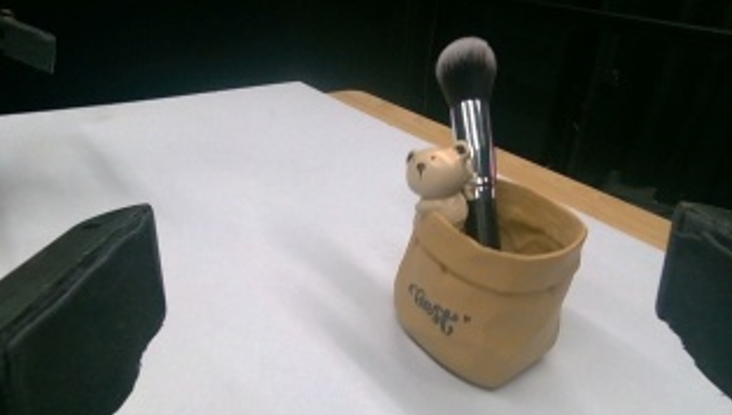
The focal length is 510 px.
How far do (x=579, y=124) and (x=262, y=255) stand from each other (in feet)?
4.73

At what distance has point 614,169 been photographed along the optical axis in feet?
6.64

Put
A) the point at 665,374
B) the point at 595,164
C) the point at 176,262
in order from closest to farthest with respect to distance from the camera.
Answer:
the point at 665,374, the point at 176,262, the point at 595,164

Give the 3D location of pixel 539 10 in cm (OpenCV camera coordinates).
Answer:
(41.3, -46.9, 118.4)

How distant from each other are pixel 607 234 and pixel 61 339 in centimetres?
39.1

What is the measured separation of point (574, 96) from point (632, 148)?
602 millimetres

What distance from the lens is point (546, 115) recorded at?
62.77 inches

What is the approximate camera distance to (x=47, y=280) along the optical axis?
63 mm

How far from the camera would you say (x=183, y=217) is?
36.4cm

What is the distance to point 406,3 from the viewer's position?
4.728ft

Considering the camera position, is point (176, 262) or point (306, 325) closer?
point (306, 325)

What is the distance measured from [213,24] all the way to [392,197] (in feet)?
2.48

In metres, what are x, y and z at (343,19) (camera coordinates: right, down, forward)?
(-0.057, -0.484, 1.284)

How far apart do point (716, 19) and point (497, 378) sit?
1888 millimetres

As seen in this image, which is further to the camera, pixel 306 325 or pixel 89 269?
pixel 306 325

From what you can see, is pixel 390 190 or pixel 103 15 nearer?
pixel 390 190

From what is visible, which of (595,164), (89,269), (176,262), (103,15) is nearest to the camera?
(89,269)

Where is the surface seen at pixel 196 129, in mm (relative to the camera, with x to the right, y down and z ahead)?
(-174, -81, 518)

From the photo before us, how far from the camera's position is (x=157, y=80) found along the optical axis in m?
0.95

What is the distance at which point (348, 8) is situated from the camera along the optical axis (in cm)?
127.7

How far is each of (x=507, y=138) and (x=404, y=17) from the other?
21.21 inches

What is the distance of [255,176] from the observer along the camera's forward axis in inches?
17.00

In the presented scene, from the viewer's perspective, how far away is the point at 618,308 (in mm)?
309
